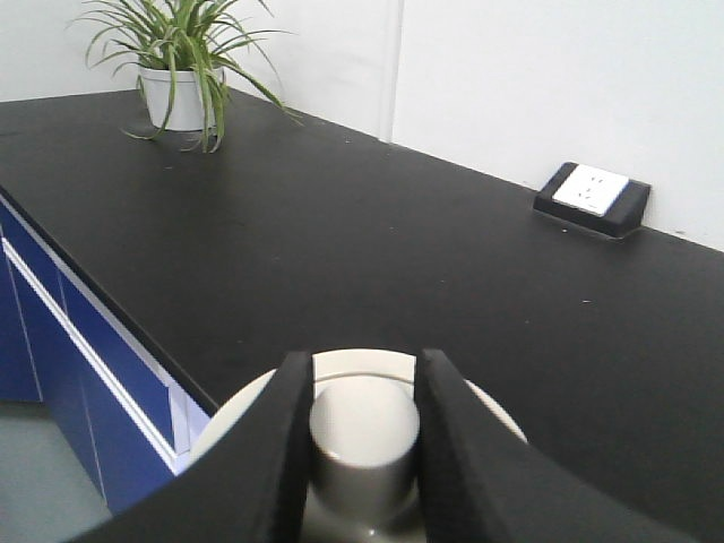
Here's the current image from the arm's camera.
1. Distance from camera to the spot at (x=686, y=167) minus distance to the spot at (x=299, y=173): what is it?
-0.192 metres
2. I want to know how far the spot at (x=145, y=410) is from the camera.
0.761 metres
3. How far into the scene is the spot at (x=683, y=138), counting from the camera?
0.835 metres
